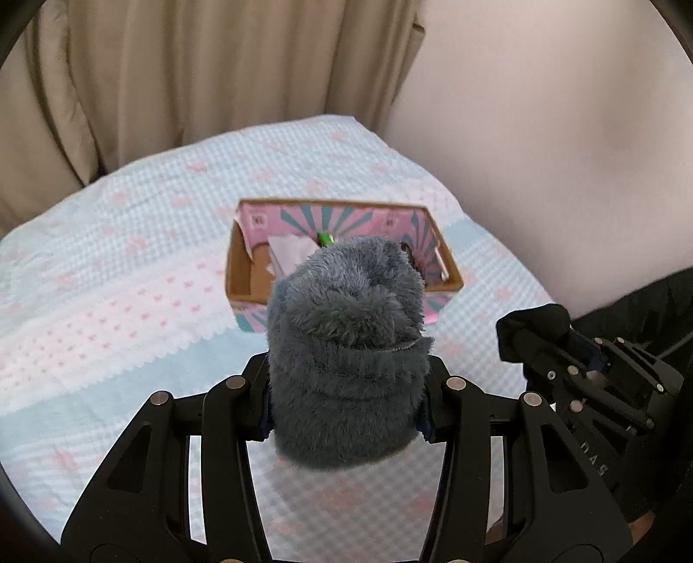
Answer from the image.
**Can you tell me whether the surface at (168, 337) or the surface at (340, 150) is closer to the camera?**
The surface at (168, 337).

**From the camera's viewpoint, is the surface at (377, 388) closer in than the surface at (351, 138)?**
Yep.

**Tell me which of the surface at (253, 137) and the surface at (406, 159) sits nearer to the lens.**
The surface at (253, 137).

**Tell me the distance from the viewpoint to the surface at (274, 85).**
~64.0 centimetres.

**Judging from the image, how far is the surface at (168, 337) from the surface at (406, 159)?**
~72.5 centimetres.

